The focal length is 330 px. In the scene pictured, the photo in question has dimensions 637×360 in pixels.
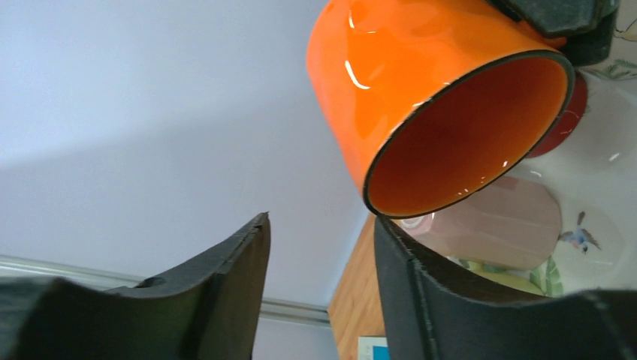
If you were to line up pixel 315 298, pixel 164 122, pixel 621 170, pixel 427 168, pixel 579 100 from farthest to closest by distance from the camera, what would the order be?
pixel 315 298, pixel 164 122, pixel 579 100, pixel 621 170, pixel 427 168

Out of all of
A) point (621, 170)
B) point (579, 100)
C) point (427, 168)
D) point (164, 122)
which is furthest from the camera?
point (164, 122)

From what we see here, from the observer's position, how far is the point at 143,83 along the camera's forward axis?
496 mm

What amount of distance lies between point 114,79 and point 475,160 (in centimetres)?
53.2

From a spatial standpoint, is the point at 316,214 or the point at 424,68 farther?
the point at 316,214

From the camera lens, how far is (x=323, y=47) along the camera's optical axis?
0.14 m

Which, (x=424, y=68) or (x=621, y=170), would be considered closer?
(x=424, y=68)

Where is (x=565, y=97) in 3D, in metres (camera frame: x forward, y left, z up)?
(0.117, -0.088, 0.032)

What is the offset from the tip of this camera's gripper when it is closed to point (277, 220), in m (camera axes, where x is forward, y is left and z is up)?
(0.471, 0.088, -0.055)

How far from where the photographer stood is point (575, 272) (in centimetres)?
24.2

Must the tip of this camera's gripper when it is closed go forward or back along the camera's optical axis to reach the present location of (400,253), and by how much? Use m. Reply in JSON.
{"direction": "back", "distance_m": 0.048}

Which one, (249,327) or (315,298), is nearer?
(249,327)

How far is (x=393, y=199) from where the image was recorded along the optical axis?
0.483 feet

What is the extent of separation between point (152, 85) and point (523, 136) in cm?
51.9

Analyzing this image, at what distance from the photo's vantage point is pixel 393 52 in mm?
110

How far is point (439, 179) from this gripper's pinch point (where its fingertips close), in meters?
0.06

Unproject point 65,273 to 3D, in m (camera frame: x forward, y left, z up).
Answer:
(0.597, 0.481, -0.168)

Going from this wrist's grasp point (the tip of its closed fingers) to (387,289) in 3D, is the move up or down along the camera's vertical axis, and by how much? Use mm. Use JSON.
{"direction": "down", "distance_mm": 22}

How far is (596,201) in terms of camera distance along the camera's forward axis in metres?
0.24

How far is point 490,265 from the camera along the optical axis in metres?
0.28

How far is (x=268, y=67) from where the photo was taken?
0.52 metres

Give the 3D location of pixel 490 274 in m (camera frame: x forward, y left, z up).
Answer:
(0.270, -0.139, -0.076)

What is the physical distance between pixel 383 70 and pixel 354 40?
0.071ft

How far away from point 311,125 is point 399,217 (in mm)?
433

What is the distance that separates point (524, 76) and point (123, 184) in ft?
1.97

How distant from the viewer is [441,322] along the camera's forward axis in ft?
0.22

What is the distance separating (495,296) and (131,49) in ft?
1.85
